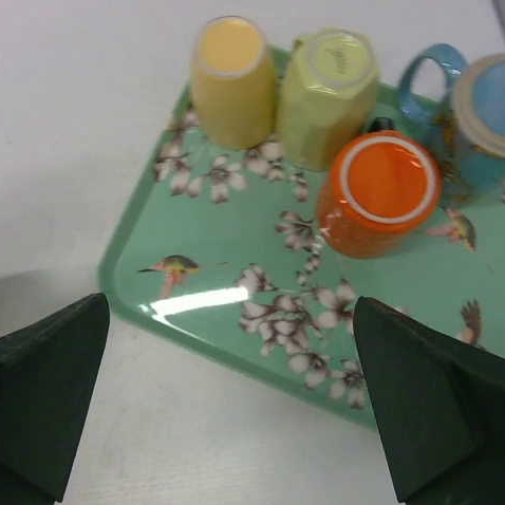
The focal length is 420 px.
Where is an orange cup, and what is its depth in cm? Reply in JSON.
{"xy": [380, 190], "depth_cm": 31.1}
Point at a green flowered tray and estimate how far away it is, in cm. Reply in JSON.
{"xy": [246, 287], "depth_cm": 38.6}
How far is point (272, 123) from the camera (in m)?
0.40
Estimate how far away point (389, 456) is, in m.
0.12
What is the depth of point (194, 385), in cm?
37.5
